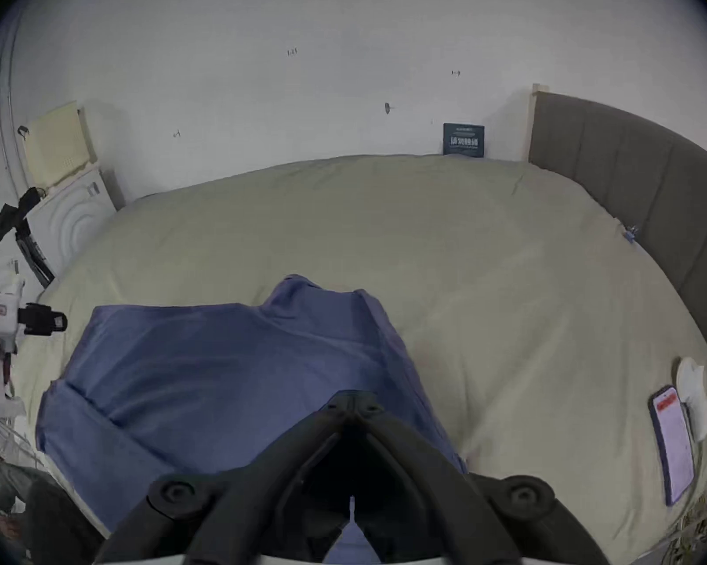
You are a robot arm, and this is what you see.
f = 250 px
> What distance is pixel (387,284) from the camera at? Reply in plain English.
Around 0.322 m.
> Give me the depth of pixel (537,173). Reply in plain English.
About 0.613 m.
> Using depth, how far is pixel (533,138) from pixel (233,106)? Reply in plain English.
1.205 m or so.
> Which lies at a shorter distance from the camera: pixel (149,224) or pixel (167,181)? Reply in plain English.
Closer: pixel (149,224)
